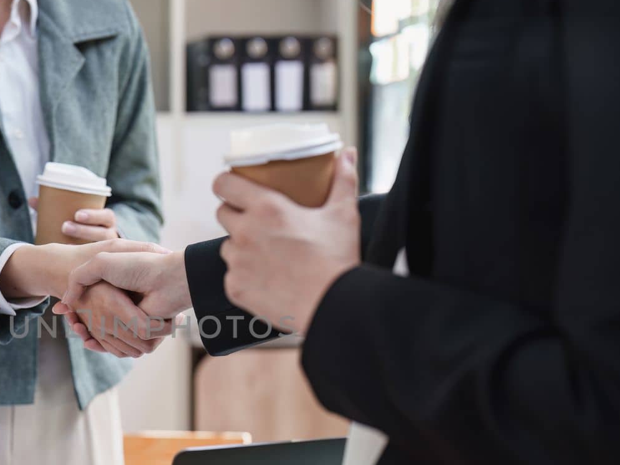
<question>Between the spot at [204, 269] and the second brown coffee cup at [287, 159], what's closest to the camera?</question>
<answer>I'd say the second brown coffee cup at [287, 159].</answer>
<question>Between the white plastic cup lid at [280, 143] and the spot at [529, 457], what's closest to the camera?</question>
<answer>I'd say the spot at [529, 457].</answer>
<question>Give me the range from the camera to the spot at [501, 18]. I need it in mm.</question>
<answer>The camera is 952 millimetres from the spot at [501, 18].</answer>
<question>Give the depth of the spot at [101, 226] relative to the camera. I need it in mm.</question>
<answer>Looks like 1649 millimetres.</answer>
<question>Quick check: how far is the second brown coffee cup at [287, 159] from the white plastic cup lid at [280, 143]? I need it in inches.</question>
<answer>Straight line: 0.5 inches.</answer>
